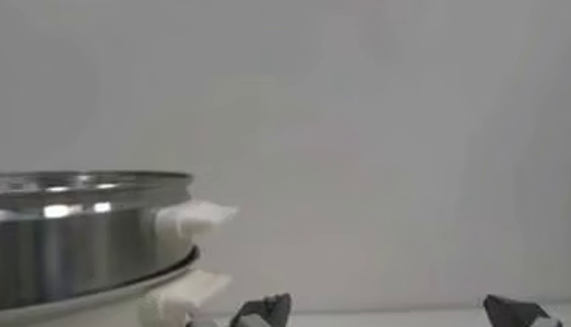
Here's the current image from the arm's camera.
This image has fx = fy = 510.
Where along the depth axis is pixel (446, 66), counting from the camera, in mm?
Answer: 680 mm
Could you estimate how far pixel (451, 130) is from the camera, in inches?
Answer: 26.9 in
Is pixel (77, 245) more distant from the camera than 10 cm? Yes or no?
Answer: Yes
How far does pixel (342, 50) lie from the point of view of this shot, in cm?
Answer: 70.0 cm
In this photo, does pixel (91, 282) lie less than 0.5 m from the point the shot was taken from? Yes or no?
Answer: Yes
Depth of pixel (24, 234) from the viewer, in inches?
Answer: 13.1 in
